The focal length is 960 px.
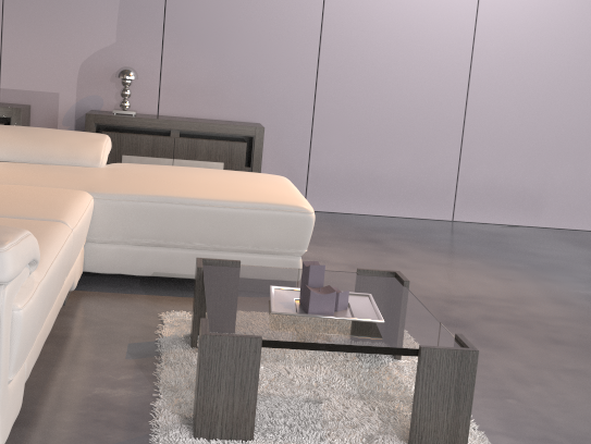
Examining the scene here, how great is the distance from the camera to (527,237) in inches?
240

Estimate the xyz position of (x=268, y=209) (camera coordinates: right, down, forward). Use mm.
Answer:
(-110, -50, 3859)

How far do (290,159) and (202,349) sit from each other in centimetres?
399

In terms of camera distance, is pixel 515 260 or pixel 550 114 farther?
pixel 550 114

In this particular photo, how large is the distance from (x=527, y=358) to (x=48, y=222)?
5.63 ft

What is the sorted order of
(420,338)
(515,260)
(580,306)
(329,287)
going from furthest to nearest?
(515,260), (580,306), (329,287), (420,338)

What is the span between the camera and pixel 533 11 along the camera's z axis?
630 centimetres

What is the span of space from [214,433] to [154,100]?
399 cm

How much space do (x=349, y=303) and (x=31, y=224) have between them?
0.99 metres

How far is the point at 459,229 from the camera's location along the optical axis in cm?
619

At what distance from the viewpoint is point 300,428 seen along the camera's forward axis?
99.8 inches

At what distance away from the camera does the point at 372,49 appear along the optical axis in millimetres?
6218

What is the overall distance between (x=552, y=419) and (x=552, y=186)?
3.90 metres

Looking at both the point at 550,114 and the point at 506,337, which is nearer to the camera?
the point at 506,337

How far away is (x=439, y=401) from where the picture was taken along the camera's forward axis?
96.8 inches

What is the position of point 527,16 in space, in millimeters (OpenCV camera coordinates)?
(1502, -1331, 6301)

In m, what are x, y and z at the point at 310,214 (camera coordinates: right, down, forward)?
(0.06, -0.03, 3.89)

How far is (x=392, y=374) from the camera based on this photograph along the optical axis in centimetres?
305

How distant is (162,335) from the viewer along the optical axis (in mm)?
3280

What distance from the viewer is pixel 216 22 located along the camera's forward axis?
19.9 ft

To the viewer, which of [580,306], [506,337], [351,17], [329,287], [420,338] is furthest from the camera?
[351,17]

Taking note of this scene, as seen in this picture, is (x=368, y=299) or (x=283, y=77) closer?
(x=368, y=299)

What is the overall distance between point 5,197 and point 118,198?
1.76ft
